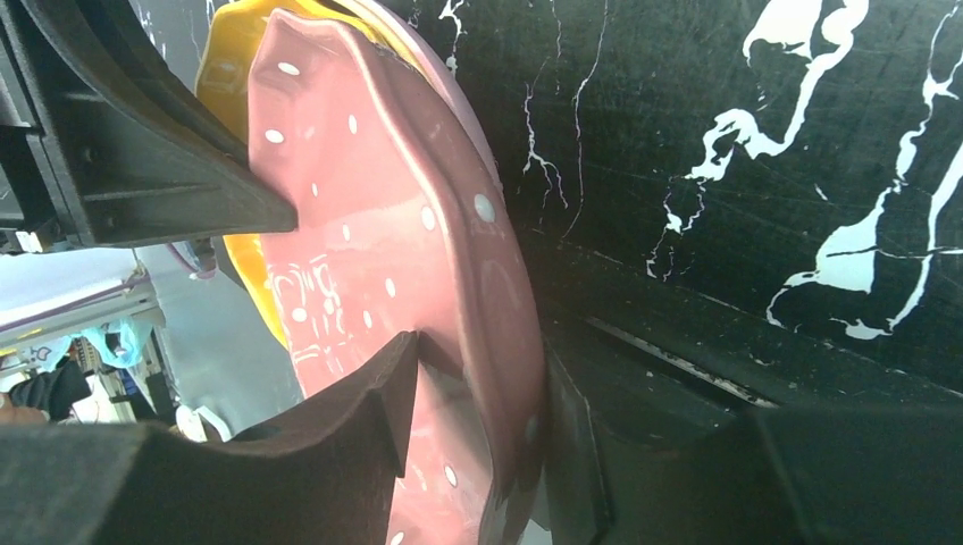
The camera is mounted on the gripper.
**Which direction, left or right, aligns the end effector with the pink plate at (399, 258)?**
Left

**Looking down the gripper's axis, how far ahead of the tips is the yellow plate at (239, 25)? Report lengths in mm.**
130 millimetres

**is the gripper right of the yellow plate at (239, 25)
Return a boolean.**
True

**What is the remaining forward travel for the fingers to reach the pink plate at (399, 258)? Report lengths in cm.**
3.0 centimetres

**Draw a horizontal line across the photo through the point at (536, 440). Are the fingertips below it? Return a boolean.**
False

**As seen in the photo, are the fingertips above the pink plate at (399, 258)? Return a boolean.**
False

